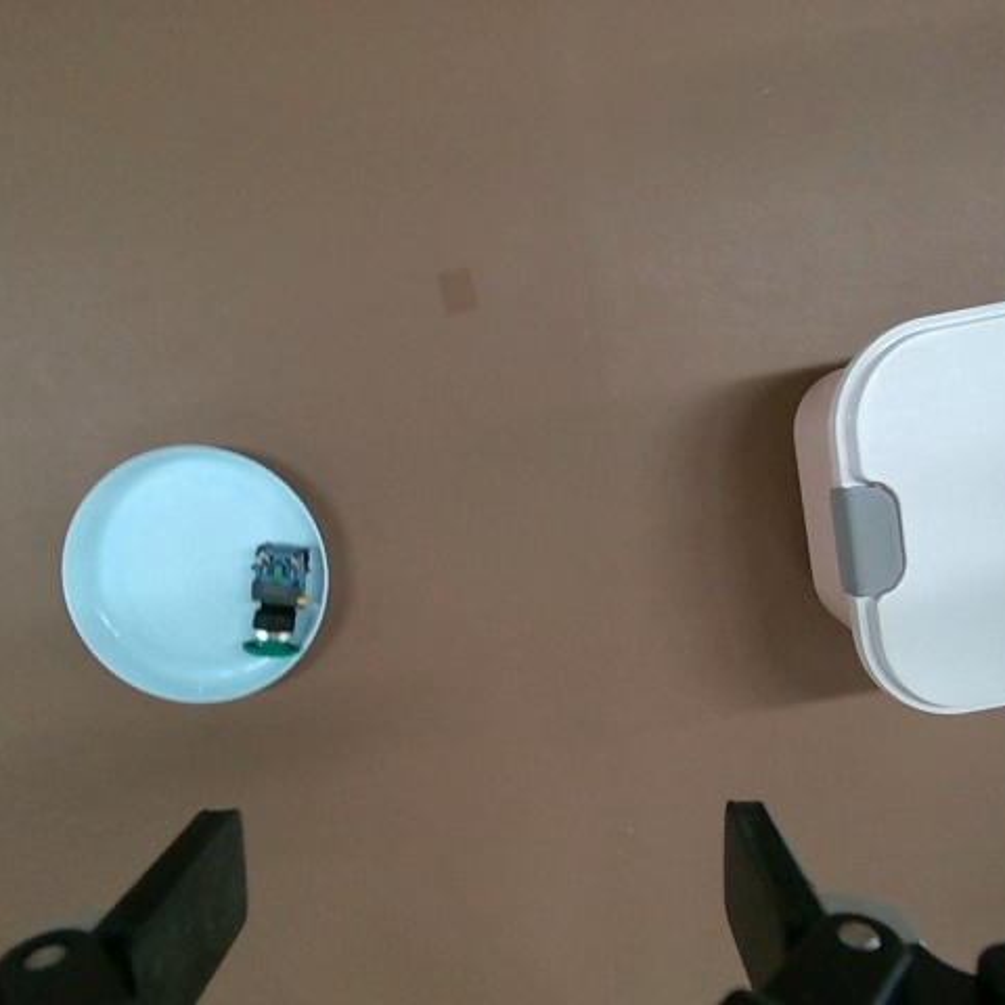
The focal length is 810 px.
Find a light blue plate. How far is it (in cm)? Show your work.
Pixel: (164, 539)
Edge pixels: (101, 480), (289, 668)
Span in pixels = √((289 − 101)² + (668 − 480)²) = 266 px
Real span ≈ 18.7 cm
Depth = focal length × real span ÷ span in pixels = 810 × 18.7 ÷ 266 = 56.9 cm
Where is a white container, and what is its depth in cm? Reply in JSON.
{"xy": [1001, 459], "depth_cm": 46.8}
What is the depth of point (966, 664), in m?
0.48
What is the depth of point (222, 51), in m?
0.55
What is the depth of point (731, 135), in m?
0.58
